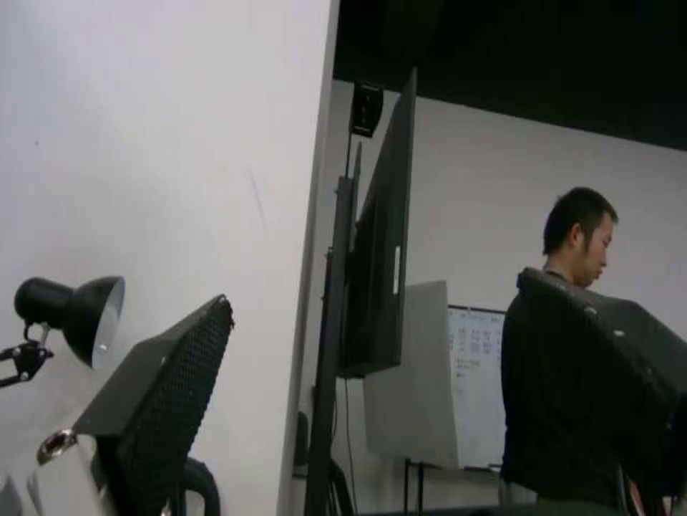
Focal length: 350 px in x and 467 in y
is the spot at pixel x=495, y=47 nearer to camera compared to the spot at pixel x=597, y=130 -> Yes
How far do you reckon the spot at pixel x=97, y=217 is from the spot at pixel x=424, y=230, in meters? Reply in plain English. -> The estimated distance from the spot at pixel x=424, y=230 to the spot at pixel x=97, y=217 is 2.44 meters.
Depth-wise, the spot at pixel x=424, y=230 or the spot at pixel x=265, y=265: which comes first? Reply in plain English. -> In this photo, of the spot at pixel x=424, y=230 and the spot at pixel x=265, y=265, the one closer to the camera is the spot at pixel x=265, y=265.
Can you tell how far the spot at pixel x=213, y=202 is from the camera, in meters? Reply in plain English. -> From the look of it, the spot at pixel x=213, y=202 is 0.78 meters from the camera.
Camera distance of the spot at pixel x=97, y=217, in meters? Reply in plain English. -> The distance between the camera and the spot at pixel x=97, y=217 comes out to 0.76 meters.
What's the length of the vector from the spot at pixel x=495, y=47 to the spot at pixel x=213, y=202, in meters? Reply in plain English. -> In the real scene, the spot at pixel x=495, y=47 and the spot at pixel x=213, y=202 are separated by 2.64 meters, point to point.
